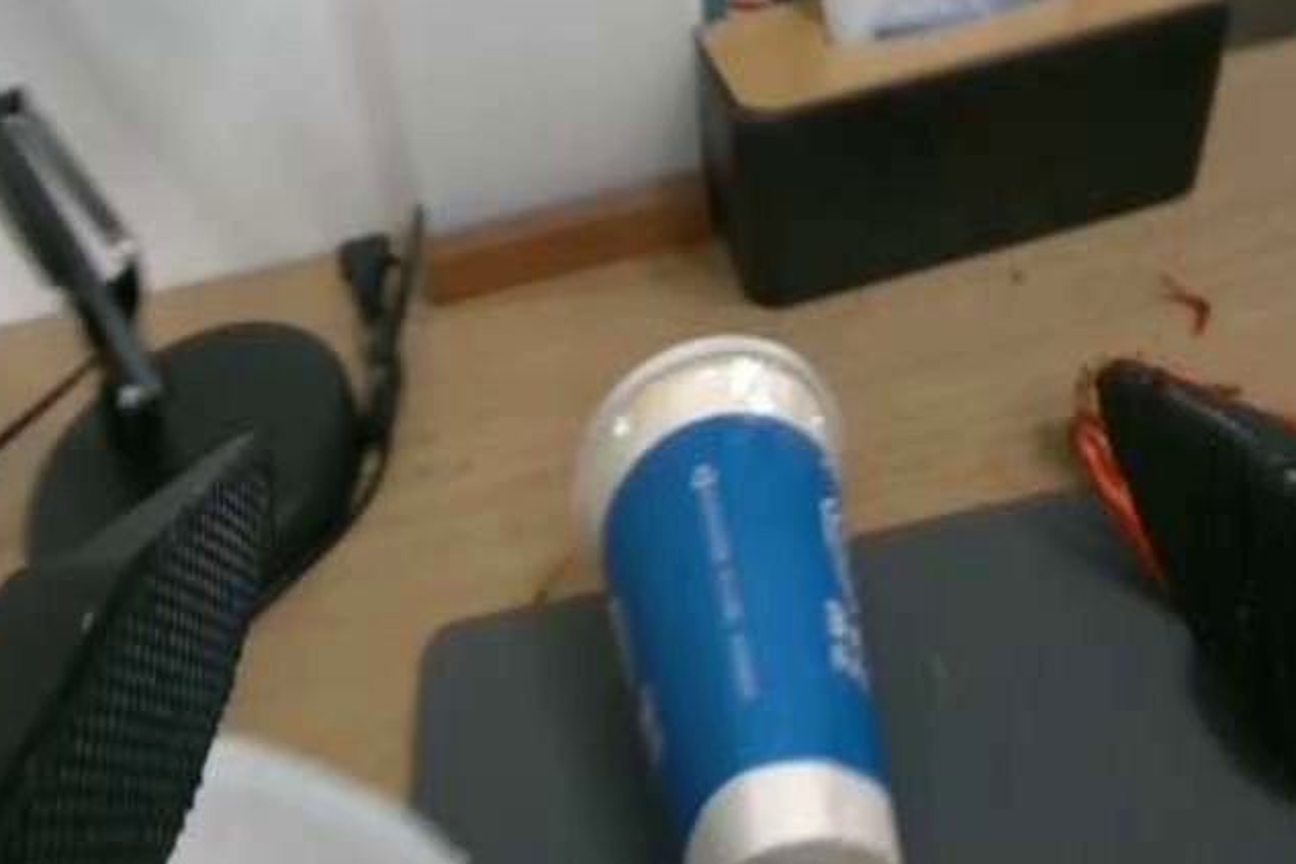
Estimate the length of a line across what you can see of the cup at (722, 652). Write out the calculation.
True span ≈ 6.8 cm
Opposite edges: (623, 668), (861, 631)
Span in pixels = √((861 - 623)² + (668 - 631)²) = 241 px
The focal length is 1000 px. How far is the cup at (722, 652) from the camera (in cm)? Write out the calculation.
Distance from the camera = focal length · true span / span in pixels = 1000 · 6.8 / 241 = 28.2 cm
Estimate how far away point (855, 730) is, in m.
0.262
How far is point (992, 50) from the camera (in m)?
0.431
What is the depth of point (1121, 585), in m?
0.340
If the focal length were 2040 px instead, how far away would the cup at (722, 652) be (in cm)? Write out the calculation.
Distance from the camera = focal length · true span / span in pixels = 2040 · 6.8 / 241 = 57.6 cm
